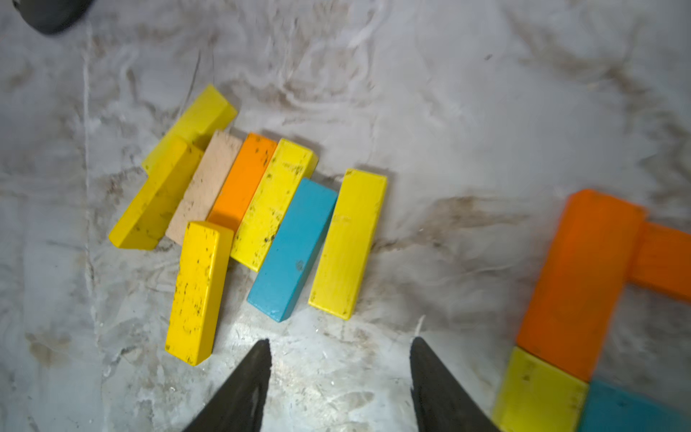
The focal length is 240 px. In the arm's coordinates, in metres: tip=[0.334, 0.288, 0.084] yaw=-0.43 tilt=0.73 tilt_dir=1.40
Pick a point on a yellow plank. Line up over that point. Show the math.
Yellow plank: at (538, 388)
Where the gripper would land: (365, 321)
Error right in the image ≈ 0.089 m
Error up in the image ≈ -0.024 m
Image right, in the arm's axes = (cos(yaw), sin(yaw)) = (cos(-0.43), sin(-0.43)) = (0.909, -0.417)
Image up, in the arm's axes = (-sin(yaw), cos(yaw)) = (0.417, 0.909)
Move = error right · image right + error up · image up = 0.089 · (0.909, -0.417) + (-0.024) · (0.417, 0.909) = (0.071, -0.059) m
Goal = tip + move = (0.334, 0.288) + (0.071, -0.059) = (0.405, 0.229) m
Distance to move = √(0.071² + (-0.059)²) = 0.092 m
Lined up already (within 0.02 m)? 0.092 ≥ 0.02, so no
